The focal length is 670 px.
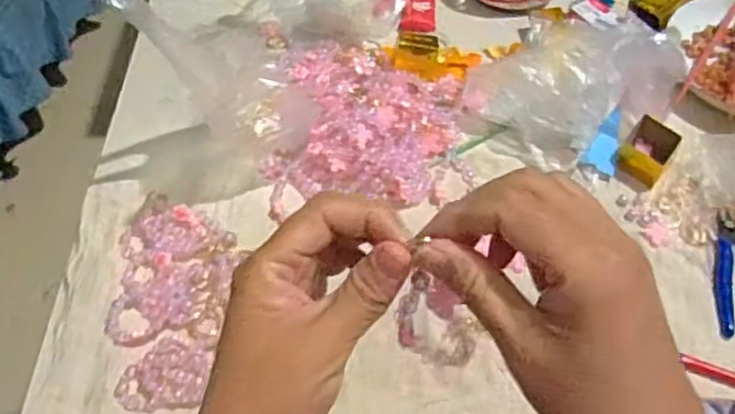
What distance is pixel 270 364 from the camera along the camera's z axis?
28.9cm

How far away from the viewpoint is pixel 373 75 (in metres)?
0.676

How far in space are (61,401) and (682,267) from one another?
506 millimetres

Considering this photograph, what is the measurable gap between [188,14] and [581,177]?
1.641 ft

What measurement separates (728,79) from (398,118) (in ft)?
1.139

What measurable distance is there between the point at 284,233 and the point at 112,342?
1.039 ft

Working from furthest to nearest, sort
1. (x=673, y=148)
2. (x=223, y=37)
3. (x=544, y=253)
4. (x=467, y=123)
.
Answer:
(x=467, y=123), (x=673, y=148), (x=223, y=37), (x=544, y=253)

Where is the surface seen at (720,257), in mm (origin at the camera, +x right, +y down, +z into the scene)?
(305, 43, 559)

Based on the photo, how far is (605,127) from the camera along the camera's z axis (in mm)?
655

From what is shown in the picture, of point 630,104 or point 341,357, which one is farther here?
point 630,104

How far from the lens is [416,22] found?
0.771m

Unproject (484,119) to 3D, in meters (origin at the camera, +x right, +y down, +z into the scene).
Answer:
(0.120, -0.090, 0.672)

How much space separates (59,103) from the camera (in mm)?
1419

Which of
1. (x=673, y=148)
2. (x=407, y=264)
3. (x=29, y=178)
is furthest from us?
(x=29, y=178)

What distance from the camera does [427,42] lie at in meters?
0.690

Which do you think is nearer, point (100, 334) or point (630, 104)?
point (100, 334)

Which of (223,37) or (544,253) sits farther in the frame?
(223,37)

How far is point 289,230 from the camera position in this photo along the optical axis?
1.006 ft

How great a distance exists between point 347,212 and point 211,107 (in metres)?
0.314

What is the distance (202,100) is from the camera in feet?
1.894

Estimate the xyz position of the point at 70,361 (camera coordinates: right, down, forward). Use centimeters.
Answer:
(-22.7, 11.8, 55.8)

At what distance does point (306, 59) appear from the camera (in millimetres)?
729

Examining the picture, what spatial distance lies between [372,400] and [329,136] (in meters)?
0.245
